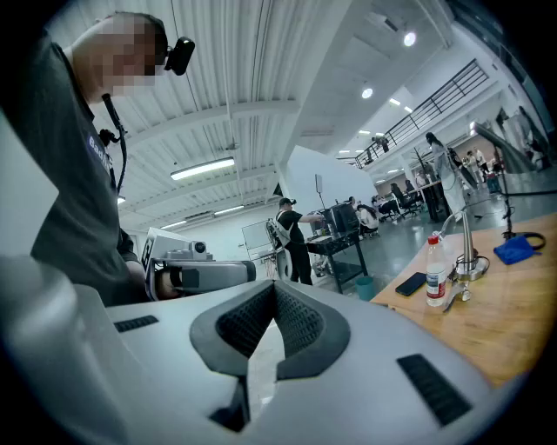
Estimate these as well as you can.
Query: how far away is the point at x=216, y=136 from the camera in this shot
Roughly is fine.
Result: It's roughly 1.82 metres from the lens.
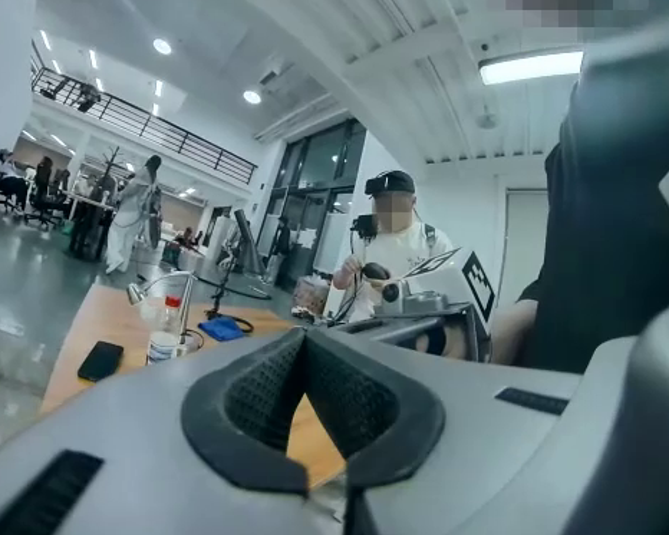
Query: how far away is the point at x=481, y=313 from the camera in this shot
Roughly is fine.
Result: It's roughly 0.16 metres from the lens.
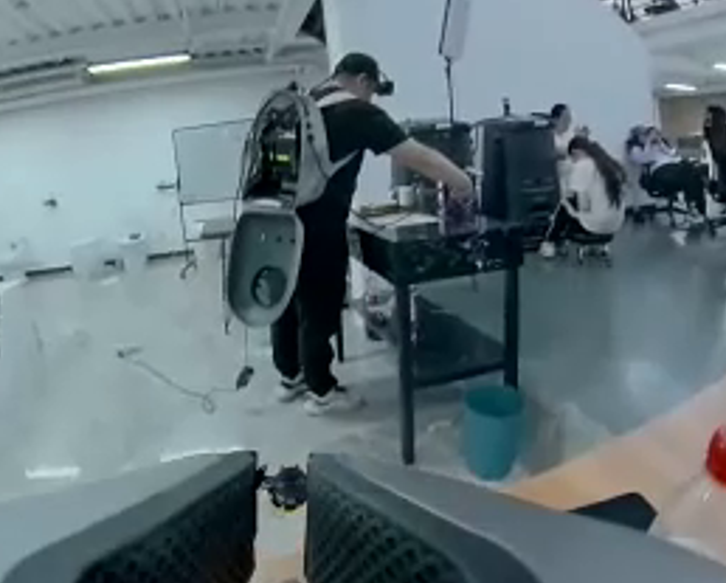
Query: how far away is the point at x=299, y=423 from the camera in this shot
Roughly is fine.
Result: It's roughly 1.97 metres from the lens.
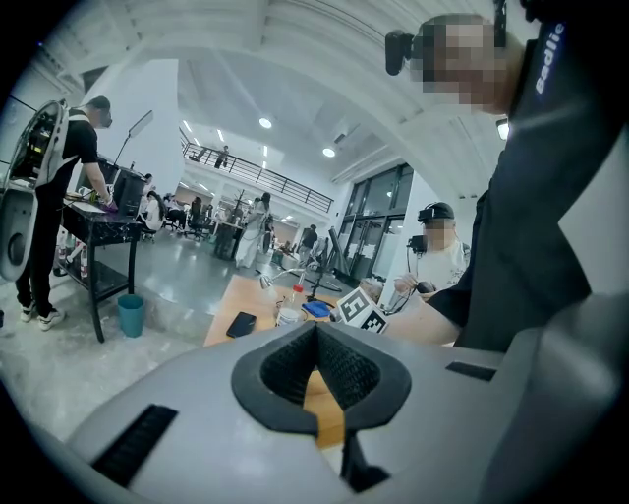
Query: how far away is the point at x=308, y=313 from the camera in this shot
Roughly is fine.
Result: It's roughly 0.82 metres from the lens.
